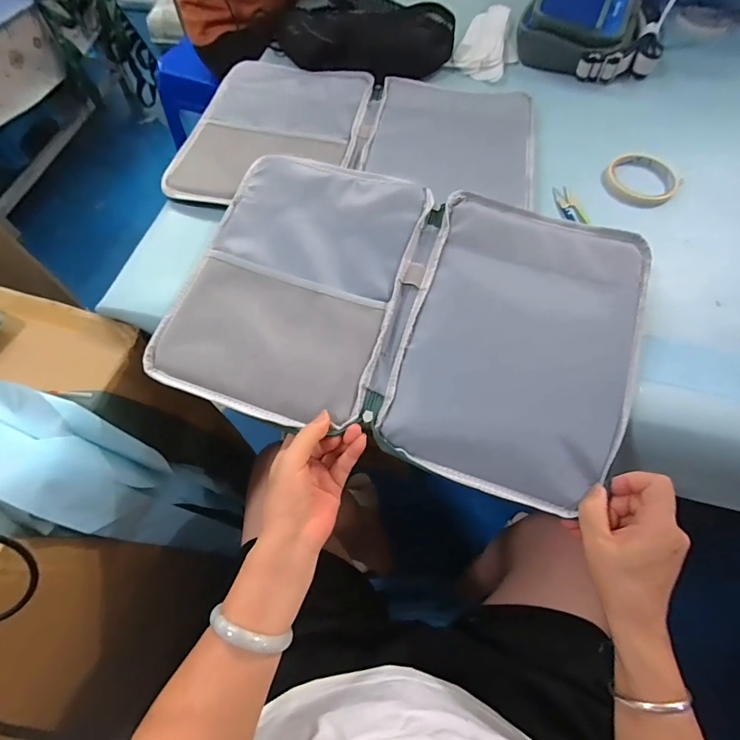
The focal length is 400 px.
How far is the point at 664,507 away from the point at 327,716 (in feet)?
1.103

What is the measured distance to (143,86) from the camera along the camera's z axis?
1.628 m

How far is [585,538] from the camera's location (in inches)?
13.74

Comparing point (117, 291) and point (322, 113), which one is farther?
point (322, 113)

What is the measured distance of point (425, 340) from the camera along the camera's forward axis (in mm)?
422

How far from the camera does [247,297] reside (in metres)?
0.433

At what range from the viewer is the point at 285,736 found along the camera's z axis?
353 mm

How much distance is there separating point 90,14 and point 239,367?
1679 mm

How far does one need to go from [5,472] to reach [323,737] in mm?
379

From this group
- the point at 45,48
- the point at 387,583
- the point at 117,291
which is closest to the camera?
the point at 117,291

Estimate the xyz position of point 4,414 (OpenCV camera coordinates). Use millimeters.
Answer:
(-375, 46, 415)

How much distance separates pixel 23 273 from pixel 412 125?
3.434 ft

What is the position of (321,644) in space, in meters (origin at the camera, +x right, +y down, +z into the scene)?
(-0.058, 0.328, 0.484)

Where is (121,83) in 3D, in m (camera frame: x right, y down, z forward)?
(-1.027, -1.183, 1.672)

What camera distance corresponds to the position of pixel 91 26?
1348 millimetres

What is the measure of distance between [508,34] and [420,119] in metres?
0.283

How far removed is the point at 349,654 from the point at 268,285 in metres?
0.437

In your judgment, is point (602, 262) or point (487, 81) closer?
point (602, 262)

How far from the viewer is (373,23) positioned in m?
0.597

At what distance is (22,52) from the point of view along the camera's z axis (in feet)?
3.949

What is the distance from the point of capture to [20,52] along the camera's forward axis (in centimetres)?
119.6

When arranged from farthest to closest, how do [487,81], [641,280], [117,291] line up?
1. [487,81]
2. [117,291]
3. [641,280]
